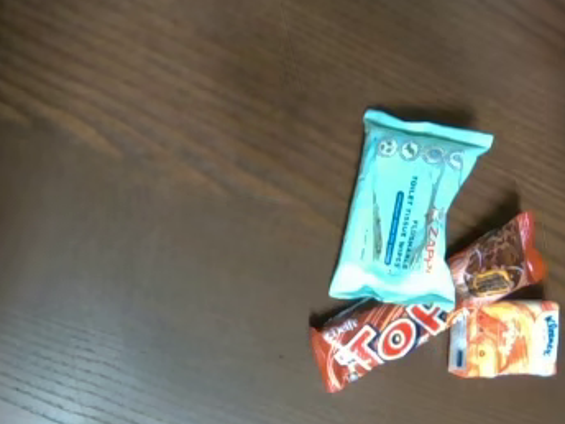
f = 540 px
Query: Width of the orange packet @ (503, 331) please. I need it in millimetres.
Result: Approx. 51 millimetres
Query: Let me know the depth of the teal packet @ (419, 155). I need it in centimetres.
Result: Approx. 34.6 centimetres
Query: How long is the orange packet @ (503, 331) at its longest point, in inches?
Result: Approx. 2.9 inches
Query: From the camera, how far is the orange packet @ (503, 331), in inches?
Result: Approx. 14.6 inches
